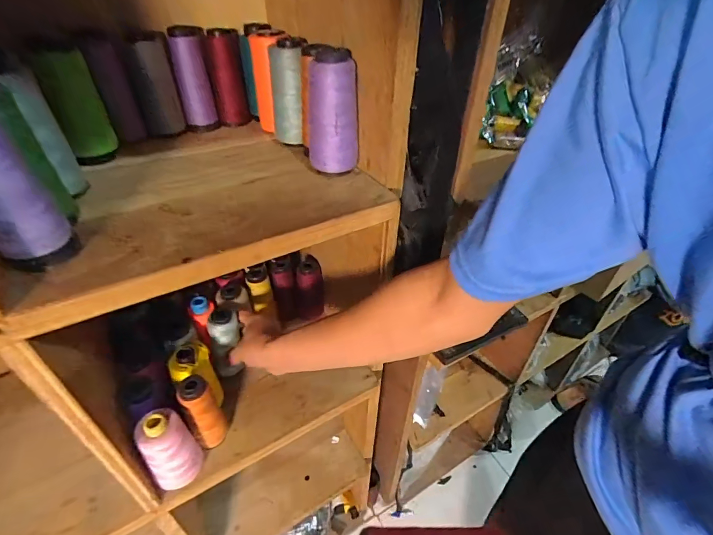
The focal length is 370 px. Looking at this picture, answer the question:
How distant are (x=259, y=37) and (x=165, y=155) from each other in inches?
6.95

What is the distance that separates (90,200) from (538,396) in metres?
1.39

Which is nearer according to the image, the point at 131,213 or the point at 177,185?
the point at 131,213

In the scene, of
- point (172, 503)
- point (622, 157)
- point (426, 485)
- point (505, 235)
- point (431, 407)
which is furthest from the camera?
point (426, 485)

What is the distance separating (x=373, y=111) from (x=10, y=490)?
618mm

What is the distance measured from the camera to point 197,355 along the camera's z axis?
1.567 feet

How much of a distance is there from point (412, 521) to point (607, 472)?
780 mm

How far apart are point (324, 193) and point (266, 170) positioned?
0.08 metres

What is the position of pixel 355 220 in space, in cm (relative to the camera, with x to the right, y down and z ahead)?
(-0.1, -4.5, 35.7)

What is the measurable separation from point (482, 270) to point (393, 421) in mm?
584

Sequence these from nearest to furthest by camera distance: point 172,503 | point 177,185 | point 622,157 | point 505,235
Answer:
point 622,157, point 505,235, point 177,185, point 172,503

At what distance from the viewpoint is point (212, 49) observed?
45.4 centimetres

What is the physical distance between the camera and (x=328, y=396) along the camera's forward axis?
554 mm

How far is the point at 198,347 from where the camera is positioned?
0.49m

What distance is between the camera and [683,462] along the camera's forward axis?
1.041 ft

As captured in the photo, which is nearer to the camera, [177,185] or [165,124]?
[177,185]

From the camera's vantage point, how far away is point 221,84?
1.615 feet

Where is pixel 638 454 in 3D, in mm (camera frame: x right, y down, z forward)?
(262, 174, 344)

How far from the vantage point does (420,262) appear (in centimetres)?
50.8

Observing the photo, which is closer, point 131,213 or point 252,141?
point 131,213

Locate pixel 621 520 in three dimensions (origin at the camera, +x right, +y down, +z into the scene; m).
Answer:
(0.293, 0.280, 0.409)

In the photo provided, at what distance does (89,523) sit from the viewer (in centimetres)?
42.5

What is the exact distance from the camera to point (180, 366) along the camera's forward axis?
1.527ft
